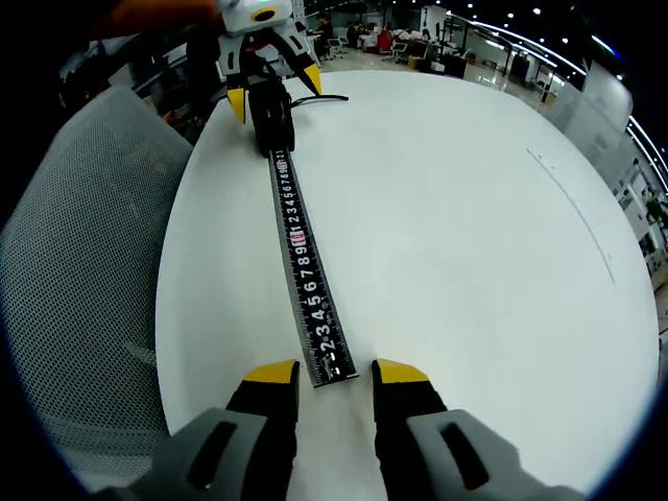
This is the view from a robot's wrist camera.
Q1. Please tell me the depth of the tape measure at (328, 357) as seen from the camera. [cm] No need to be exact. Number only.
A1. 12

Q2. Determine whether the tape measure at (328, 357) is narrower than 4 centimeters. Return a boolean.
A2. True

